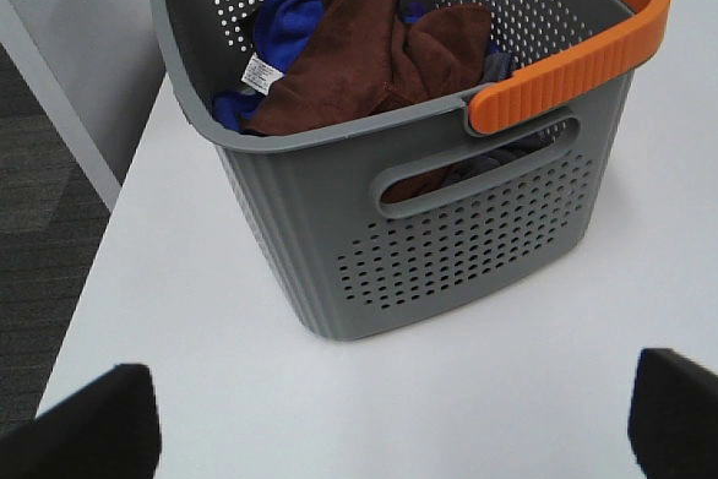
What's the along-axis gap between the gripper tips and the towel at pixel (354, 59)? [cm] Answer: 42.0
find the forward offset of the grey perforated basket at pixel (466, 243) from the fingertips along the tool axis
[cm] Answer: 24.8
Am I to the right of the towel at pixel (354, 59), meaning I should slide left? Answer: yes
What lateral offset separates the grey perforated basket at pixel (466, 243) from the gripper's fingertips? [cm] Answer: right: 5.1
